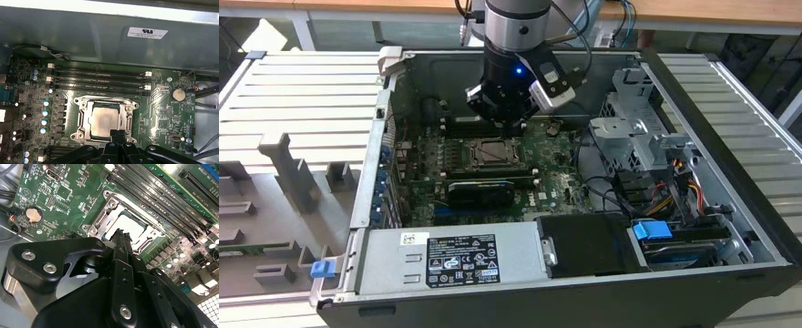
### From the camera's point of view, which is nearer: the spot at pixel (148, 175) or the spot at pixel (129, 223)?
The spot at pixel (148, 175).

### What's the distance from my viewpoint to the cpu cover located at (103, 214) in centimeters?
18.9 cm.

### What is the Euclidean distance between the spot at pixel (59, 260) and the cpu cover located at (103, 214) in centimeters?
12.2 cm.

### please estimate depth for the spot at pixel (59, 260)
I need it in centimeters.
7.8 cm.

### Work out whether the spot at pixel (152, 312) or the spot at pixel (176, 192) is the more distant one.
The spot at pixel (176, 192).

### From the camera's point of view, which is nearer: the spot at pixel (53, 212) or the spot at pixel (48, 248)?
The spot at pixel (48, 248).

